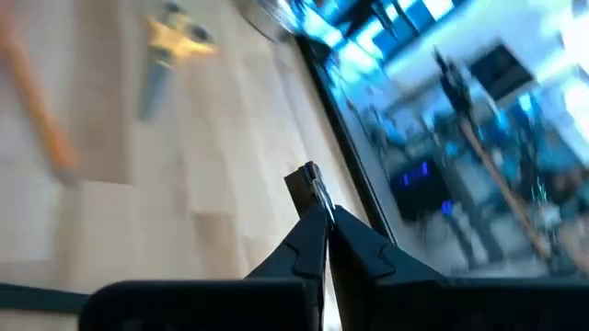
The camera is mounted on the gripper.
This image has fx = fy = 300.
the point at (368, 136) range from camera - 345 centimetres
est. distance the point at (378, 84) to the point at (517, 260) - 229 centimetres
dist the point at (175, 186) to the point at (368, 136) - 335 centimetres
